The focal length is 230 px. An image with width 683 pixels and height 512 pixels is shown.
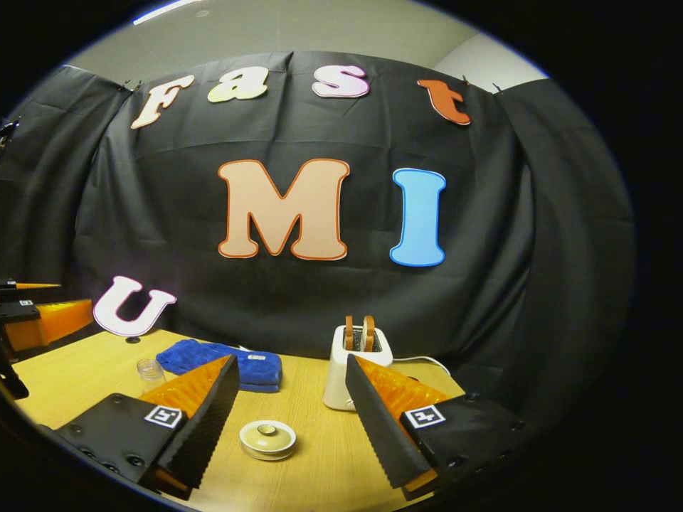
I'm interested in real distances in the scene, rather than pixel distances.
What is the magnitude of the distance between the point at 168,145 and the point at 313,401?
3.271 ft

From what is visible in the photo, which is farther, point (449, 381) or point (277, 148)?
point (277, 148)

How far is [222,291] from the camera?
2.114 feet

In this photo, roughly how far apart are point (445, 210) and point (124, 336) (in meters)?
1.11

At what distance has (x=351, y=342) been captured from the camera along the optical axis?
437mm

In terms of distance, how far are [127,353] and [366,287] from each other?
0.74 metres

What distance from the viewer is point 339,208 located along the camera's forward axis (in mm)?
635

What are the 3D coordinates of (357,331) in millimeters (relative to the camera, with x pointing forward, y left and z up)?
(498, -41, -193)

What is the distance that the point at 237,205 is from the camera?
604 millimetres

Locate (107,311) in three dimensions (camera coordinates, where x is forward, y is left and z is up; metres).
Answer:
(0.439, 0.771, -0.213)

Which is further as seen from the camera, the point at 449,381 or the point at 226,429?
the point at 449,381

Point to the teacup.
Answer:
[267, 438]

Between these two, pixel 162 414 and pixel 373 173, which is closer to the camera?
pixel 162 414

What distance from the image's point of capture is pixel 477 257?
24.26 inches

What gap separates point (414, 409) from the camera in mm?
72

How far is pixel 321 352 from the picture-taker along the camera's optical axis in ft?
2.14

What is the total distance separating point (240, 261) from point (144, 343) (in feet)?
1.46

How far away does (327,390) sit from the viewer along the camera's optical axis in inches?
15.58
